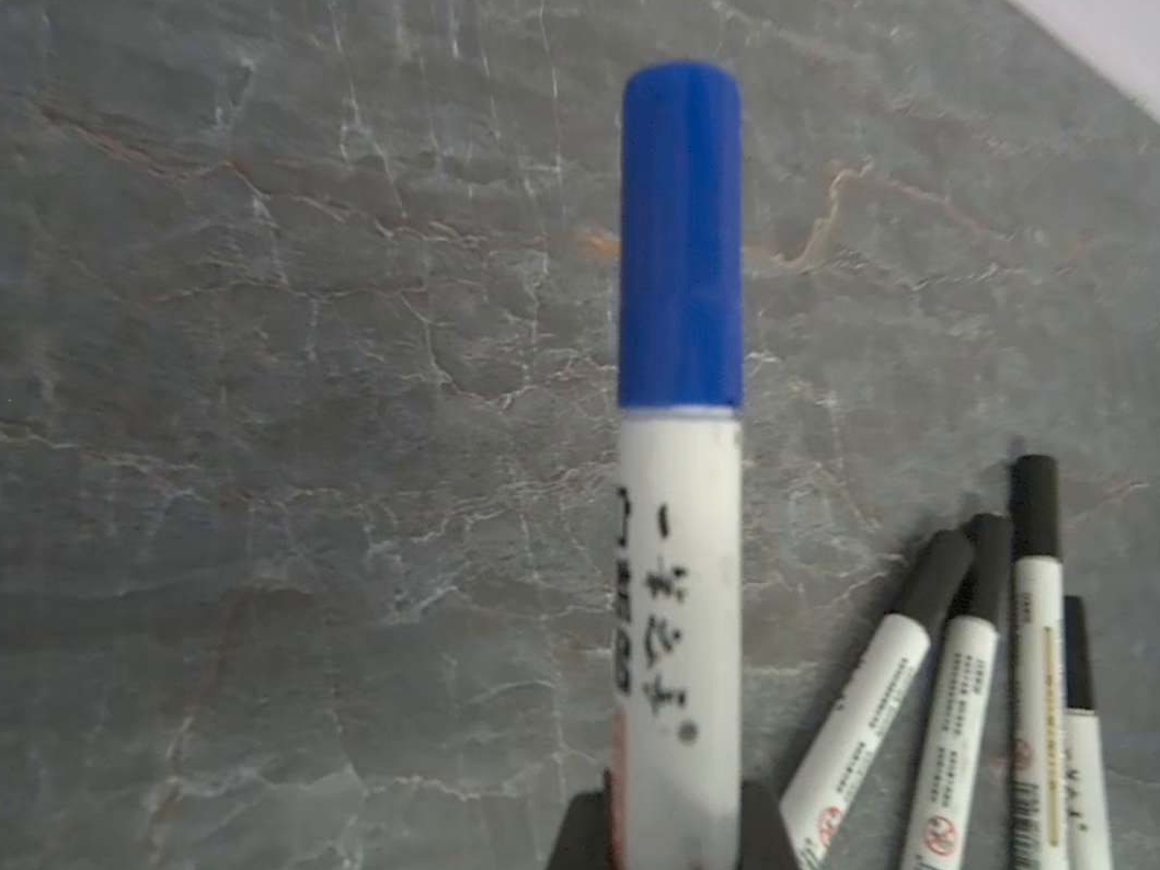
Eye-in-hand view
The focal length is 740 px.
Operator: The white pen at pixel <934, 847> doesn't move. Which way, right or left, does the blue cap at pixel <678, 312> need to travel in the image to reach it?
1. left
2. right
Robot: 2.
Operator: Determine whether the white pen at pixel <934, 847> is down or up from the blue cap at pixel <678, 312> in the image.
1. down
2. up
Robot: 1.
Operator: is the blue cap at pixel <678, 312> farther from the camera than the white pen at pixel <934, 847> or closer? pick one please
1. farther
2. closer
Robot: 2.
